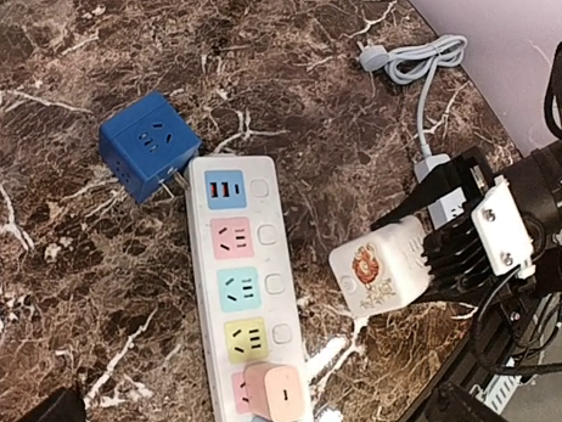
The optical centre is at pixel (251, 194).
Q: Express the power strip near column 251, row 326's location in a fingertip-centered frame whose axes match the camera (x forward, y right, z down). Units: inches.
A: [9.1, -0.1, 2.0]
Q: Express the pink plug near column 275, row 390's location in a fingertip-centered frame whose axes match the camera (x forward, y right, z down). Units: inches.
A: [7.0, 0.5, 3.3]
